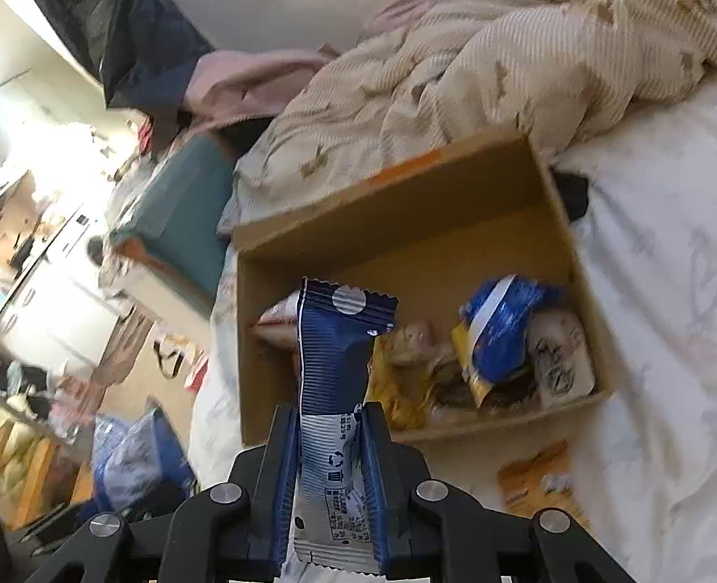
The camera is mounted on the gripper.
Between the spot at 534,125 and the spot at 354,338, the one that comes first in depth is the spot at 354,338.
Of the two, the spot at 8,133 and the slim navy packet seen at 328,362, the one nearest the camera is the slim navy packet seen at 328,362.
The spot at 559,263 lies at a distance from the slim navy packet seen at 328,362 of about 270 mm.
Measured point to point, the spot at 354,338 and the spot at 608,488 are 228 mm apart.
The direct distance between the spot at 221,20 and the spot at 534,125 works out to 1530 mm.
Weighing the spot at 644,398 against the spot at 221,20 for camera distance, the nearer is the spot at 644,398.
